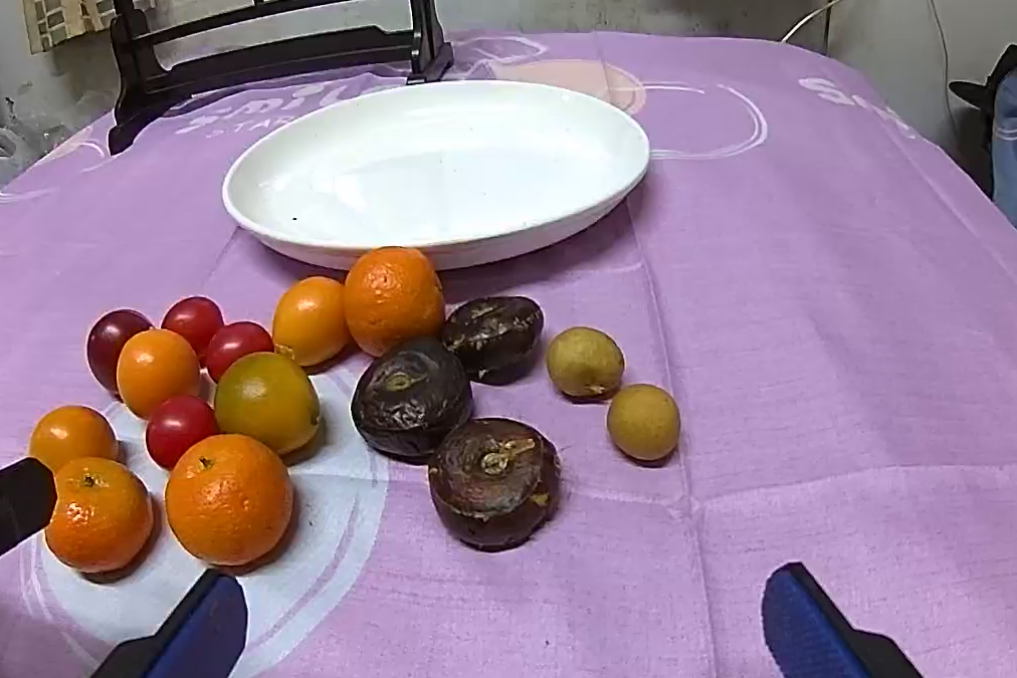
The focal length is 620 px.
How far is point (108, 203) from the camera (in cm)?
40.7
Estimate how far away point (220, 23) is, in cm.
50.2
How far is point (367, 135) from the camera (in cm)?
41.9
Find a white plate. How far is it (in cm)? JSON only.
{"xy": [474, 173], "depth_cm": 37.3}
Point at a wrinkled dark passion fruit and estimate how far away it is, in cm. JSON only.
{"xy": [413, 395], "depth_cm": 21.2}
